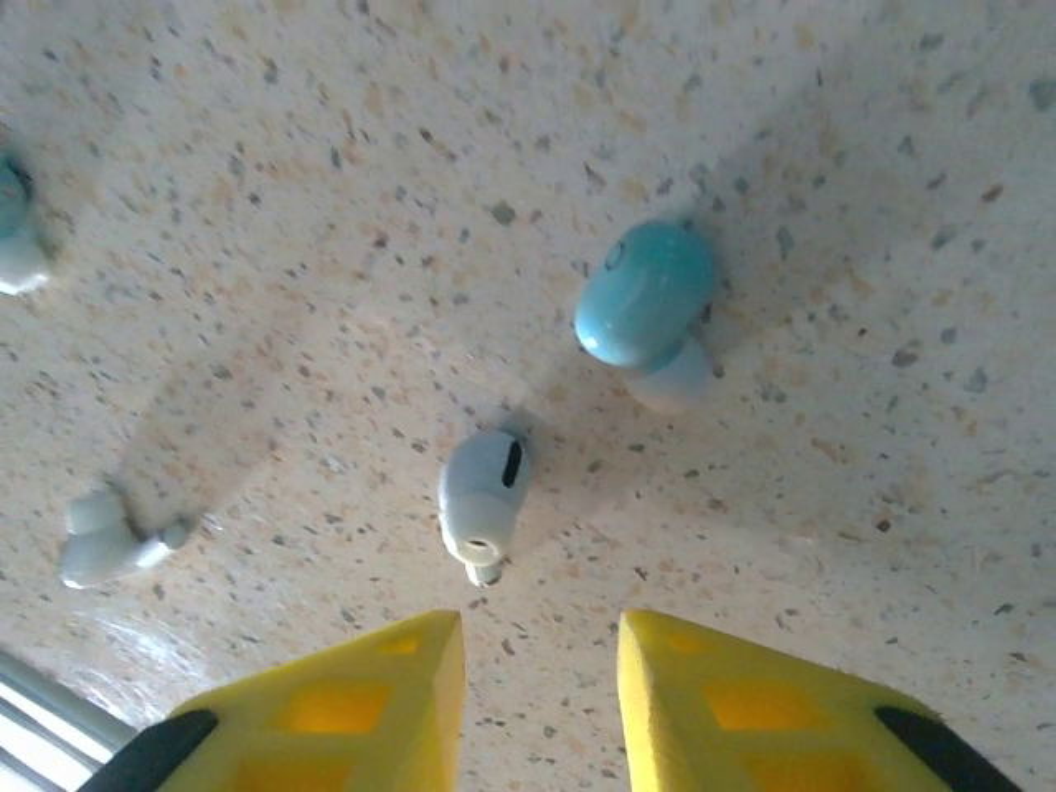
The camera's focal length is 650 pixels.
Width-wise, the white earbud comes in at 1.5 centimeters.
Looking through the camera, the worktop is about 11.0 centimeters away.
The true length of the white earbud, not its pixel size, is 2.3 centimeters.
